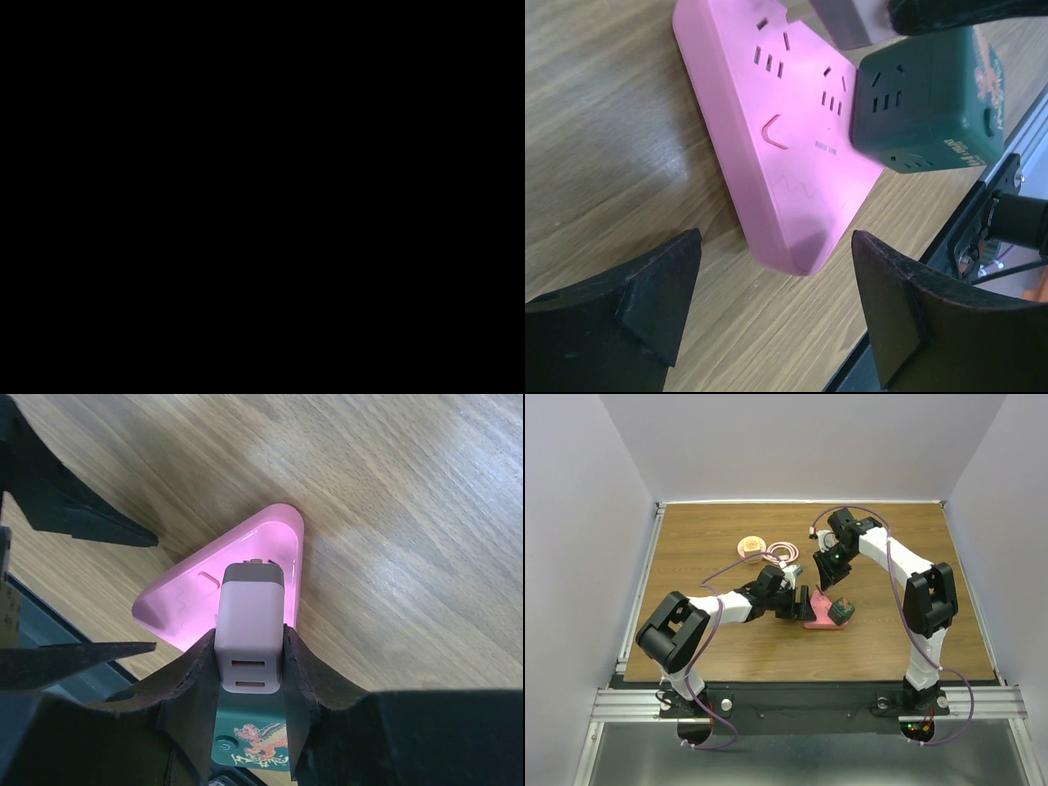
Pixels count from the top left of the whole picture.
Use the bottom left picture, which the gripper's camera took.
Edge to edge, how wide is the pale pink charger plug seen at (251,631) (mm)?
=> 26 mm
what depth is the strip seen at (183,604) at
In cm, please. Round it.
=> 22 cm
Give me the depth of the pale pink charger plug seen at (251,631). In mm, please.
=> 122 mm
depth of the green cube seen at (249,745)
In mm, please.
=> 190 mm
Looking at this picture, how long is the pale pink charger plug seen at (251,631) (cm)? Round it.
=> 6 cm
